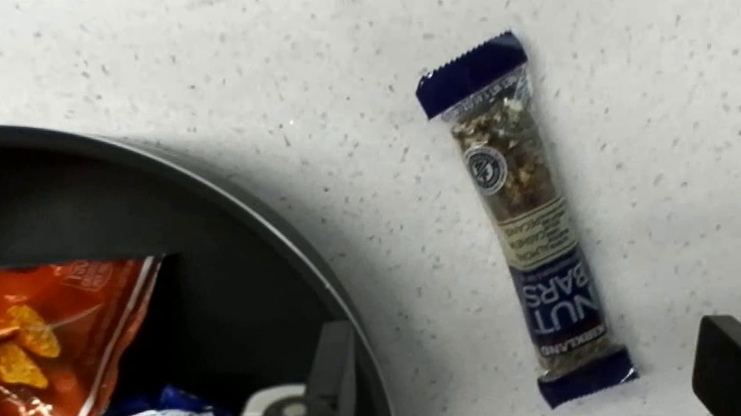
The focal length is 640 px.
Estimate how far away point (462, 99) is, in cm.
25.6
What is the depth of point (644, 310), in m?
0.301
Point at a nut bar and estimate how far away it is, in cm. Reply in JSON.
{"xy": [531, 228], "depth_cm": 26.7}
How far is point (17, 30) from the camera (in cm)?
26.3
